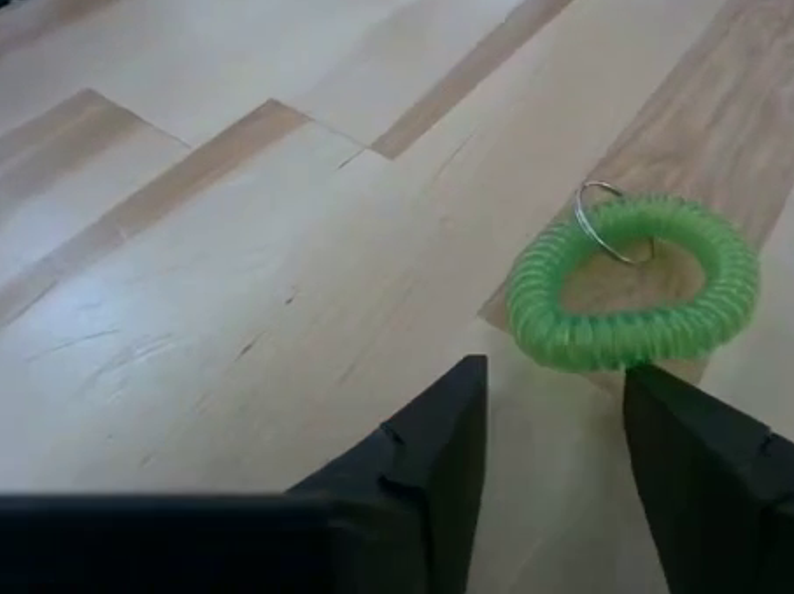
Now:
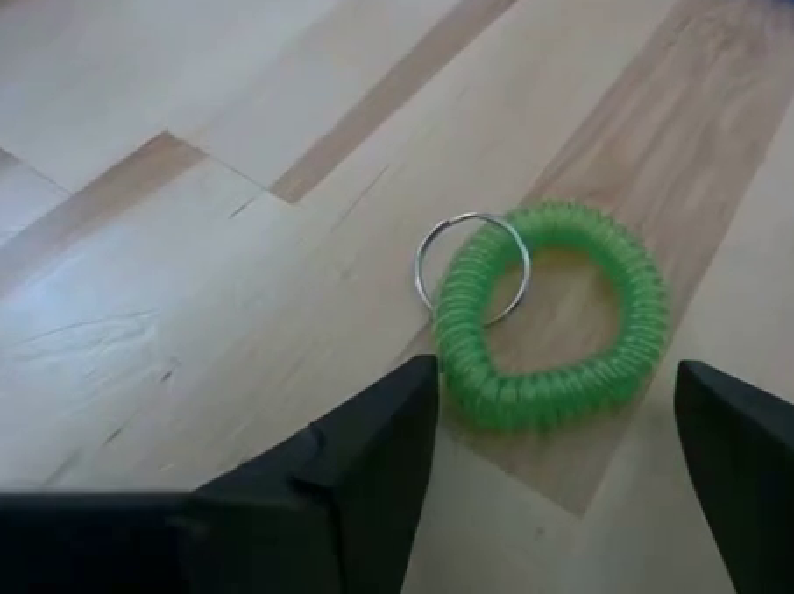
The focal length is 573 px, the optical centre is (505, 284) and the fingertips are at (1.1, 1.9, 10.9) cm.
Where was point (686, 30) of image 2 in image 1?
[741, 21]
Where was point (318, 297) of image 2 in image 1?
[418, 239]
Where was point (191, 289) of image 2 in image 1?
[305, 230]
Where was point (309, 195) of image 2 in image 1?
[406, 152]
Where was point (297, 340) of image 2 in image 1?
[401, 275]
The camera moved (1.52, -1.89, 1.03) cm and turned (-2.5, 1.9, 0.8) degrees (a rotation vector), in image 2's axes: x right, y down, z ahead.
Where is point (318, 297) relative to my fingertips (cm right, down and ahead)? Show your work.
Same point in image 1: (418, 239)
Lens distortion: small
Without the rotation = (418, 239) rotated by (2.5, -1.9, -0.8) degrees = (397, 215)
Parallax in y = 215 − 297 = -82 px
Pixels from centre = 215 − 284 = -69 px
Depth = (focal length × move down − pixels from centre × move ahead) / parallax = (573 × (-1.89) − (-69) × 1.03) / (-82) = (-1082.97 − (-71.07)) / (-82) = -1011.9 / (-82) = 12.3 cm
Right of the camera = (x − centre x) × depth / focal length = (318 − 505) × 12.3 / 573 = -4.0 cm
Down from the camera = (y − centre y) × depth / focal length = (297 − 284) × 12.3 / 573 = 0.3 cm
Offset = (right, down, depth) − fingertips = (-4.0, 0.3, 12.3) − (1.1, 1.9, 10.9) = (-5.1, -1.6, 1.4) cm
Between the fingers? no
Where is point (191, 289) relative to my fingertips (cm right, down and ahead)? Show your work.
Same point in image 1: (305, 230)
Lens distortion: small
Without the rotation = (305, 230) rotated by (2.5, -1.9, -0.8) degrees = (281, 207)
Parallax in x = 281 − 191 = 90 px
Pixels from centre = 281 − 505 = -224 px
Depth = (focal length × move right − pixels from centre × move ahead) / parallax = (573 × 1.52 − (-224) × 1.03) / 90 = (870.96 − (-230.72)) / 90 = 1101.68 / 90 = 12.2 cm
Right of the camera = (x − centre x) × depth / focal length = (191 − 505) × 12.2 / 573 = -6.7 cm
Down from the camera = (y − centre y) × depth / focal length = (289 − 284) × 12.2 / 573 = 0.1 cm
Offset = (right, down, depth) − fingertips = (-6.7, 0.1, 12.2) − (1.1, 1.9, 10.9) = (-7.8, -1.8, 1.3) cm
Between the fingers? no
